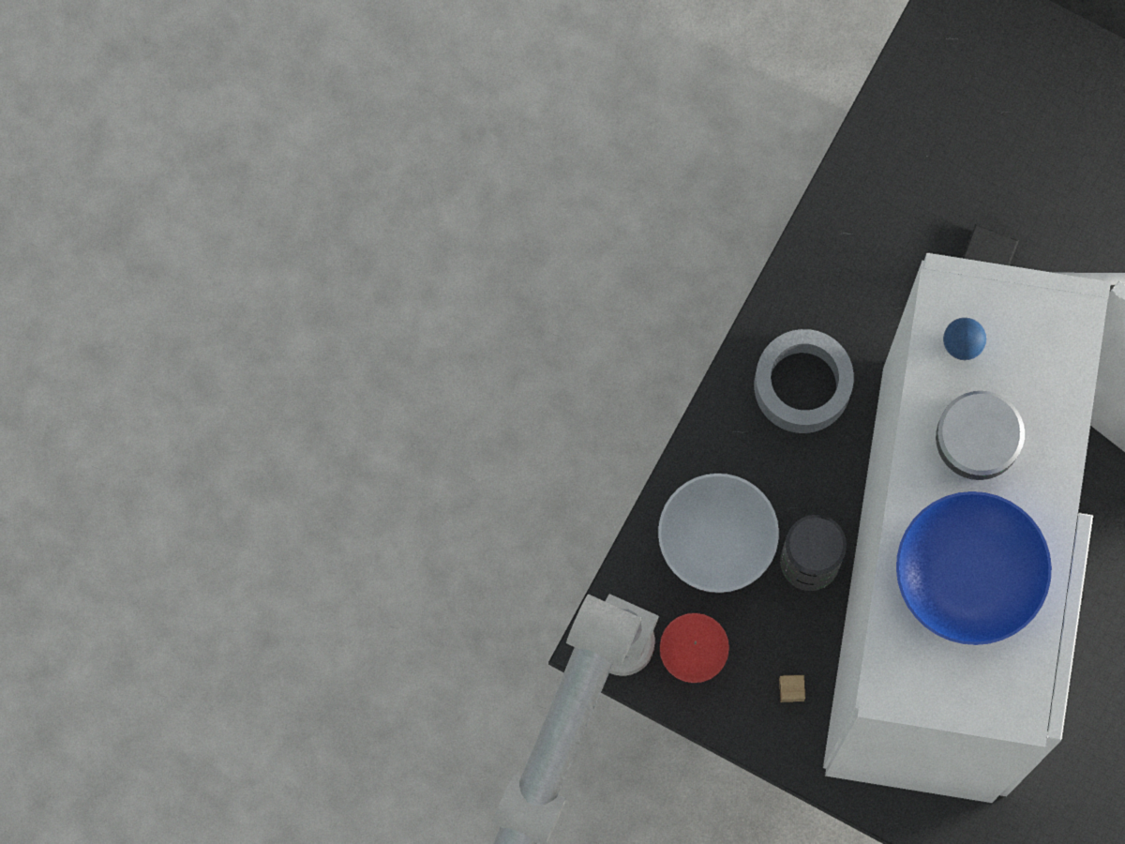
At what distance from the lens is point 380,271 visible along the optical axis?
5.579m

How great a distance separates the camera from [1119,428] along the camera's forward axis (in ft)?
14.970

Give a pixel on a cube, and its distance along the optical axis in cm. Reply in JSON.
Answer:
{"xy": [791, 688], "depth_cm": 456.0}

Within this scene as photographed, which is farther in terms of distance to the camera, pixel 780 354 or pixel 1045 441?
pixel 780 354

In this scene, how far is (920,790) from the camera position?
4.554m

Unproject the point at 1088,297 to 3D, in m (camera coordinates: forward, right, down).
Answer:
(4.139, 0.526, -0.124)

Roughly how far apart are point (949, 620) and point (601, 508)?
1490 mm

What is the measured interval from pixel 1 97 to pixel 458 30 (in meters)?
0.628

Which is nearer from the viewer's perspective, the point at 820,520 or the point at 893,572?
the point at 893,572

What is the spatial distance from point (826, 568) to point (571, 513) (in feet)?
3.484

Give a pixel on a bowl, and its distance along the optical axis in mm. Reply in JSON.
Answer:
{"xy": [718, 533], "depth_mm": 4616}

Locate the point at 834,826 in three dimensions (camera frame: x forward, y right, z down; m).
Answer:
(5.433, 0.357, 0.530)

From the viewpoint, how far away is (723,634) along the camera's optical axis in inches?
178.97

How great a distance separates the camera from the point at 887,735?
4.158 m

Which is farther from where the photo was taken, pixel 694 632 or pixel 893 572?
pixel 694 632

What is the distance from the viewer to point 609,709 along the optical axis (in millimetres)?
5463

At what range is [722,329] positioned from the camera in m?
5.563

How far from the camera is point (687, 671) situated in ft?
14.870

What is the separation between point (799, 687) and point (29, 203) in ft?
5.064
